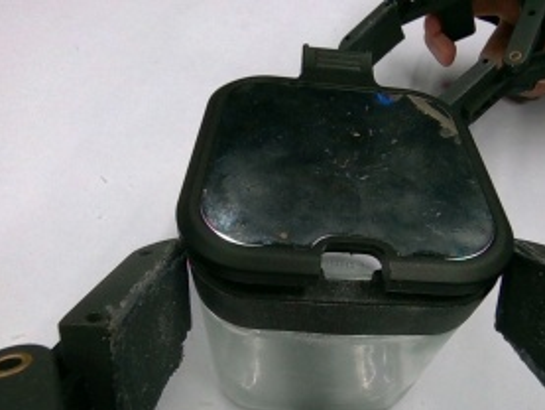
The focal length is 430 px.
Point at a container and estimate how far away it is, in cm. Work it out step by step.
Position in the image: (345, 231)
Edges: (191, 269), (492, 192)
Size in pixels = sqrt((492 - 191)^2 + (269 - 192)^2) = 311 px
True size: about 6.2 cm
Depth = focal length * true size / size in pixels = 430 * 6.2 / 311 = 8.6 cm
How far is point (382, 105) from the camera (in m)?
0.106
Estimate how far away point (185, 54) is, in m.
0.293
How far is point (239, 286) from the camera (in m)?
0.078
